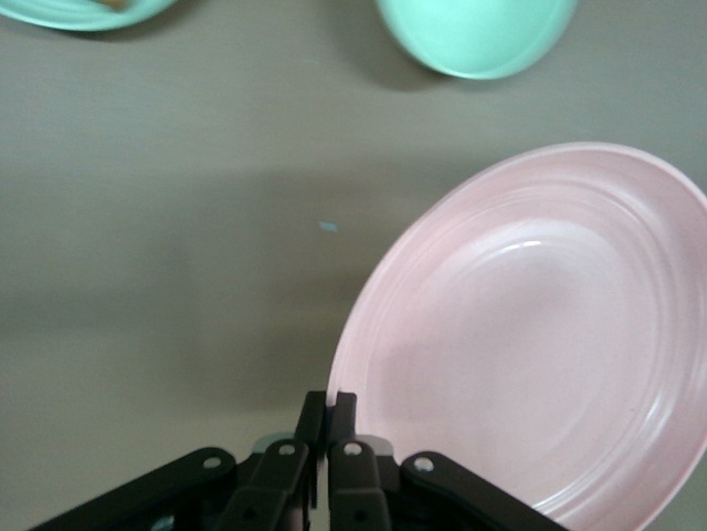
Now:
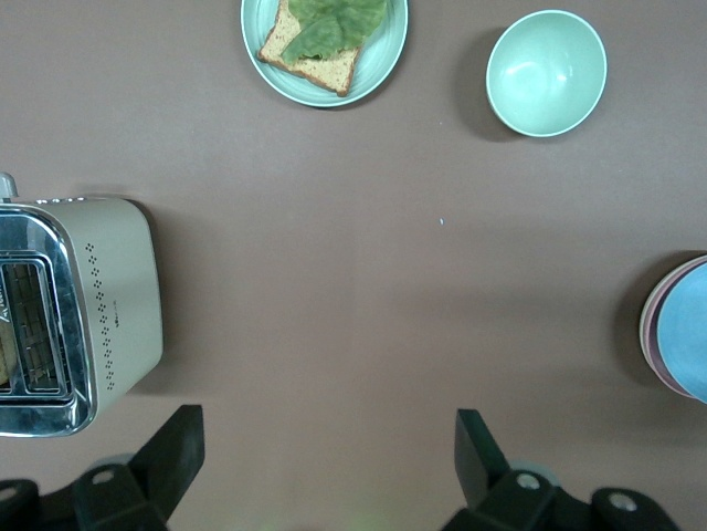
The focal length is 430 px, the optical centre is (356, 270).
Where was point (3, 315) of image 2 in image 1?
out of view
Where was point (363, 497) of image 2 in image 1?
out of view
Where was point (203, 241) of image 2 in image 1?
out of view
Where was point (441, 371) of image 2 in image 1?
hidden
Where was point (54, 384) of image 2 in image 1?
out of view
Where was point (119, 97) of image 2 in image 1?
out of view
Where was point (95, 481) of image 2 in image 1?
on the gripper
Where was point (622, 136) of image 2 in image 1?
[589, 77]
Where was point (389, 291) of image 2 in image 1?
[257, 343]
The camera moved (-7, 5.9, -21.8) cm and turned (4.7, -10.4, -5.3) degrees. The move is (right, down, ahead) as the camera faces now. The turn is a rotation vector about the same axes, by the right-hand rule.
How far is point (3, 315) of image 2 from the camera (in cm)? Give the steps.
Match in image 1: out of view, so can't triangulate
Estimated depth ~ 44.1 cm
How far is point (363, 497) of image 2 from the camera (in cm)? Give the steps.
Match in image 1: out of view, so can't triangulate
Estimated depth ~ 66.0 cm
